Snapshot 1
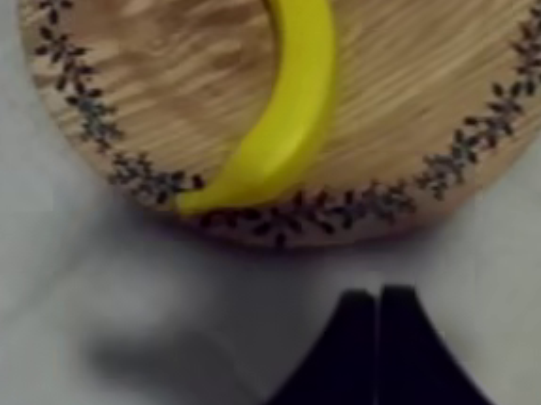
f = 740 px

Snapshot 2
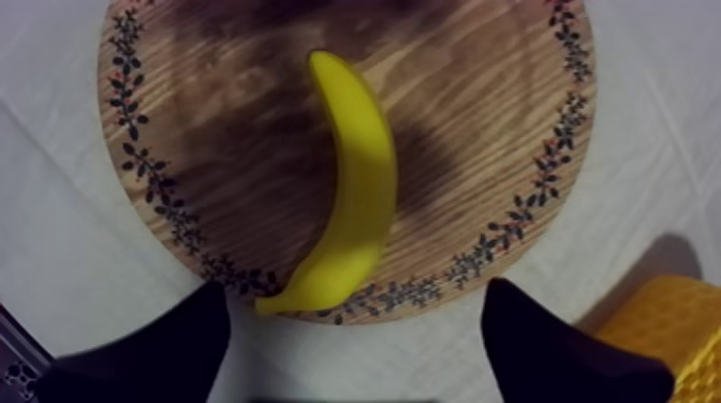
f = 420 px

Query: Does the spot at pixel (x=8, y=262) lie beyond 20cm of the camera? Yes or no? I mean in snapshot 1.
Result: Yes.
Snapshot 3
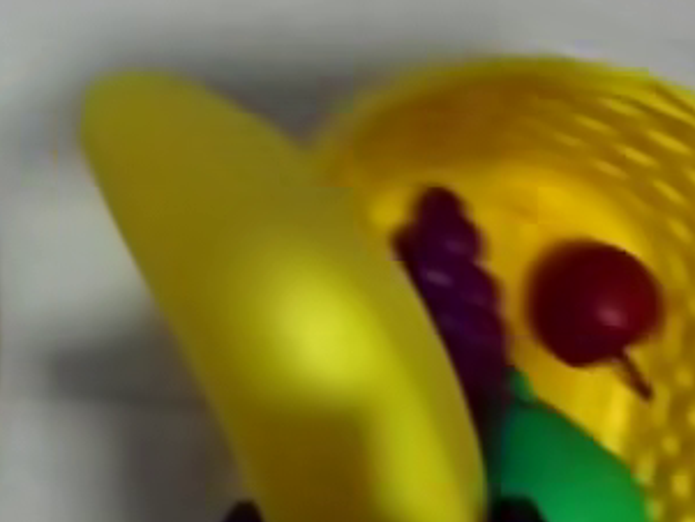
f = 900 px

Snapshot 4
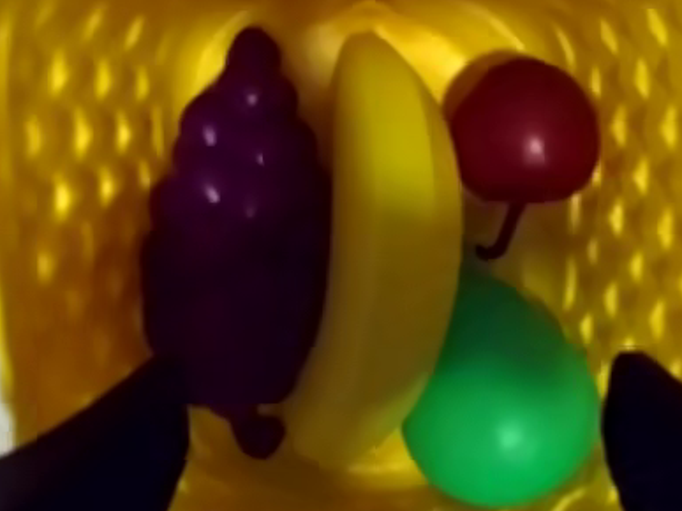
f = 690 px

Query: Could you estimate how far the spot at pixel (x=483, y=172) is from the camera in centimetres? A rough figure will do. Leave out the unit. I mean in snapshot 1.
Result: 34
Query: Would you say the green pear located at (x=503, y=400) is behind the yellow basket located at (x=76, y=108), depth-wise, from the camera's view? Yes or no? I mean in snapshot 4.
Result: Yes.
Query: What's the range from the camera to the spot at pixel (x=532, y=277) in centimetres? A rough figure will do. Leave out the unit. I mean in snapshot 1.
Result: 35
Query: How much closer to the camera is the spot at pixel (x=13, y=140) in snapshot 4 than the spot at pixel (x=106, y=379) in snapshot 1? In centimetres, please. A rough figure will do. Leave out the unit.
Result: 21
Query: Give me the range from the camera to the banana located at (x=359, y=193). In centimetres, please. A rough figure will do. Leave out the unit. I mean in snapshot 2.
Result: 20
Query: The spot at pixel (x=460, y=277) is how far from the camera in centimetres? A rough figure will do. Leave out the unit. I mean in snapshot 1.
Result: 35
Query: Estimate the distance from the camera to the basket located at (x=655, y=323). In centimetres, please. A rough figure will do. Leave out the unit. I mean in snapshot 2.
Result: 24
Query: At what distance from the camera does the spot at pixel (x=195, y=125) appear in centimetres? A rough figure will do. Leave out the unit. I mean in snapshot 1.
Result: 35
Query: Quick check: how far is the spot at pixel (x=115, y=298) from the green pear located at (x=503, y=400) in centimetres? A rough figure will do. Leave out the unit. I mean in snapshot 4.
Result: 11
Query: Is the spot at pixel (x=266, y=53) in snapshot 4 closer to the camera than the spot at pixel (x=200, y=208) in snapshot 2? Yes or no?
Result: Yes.
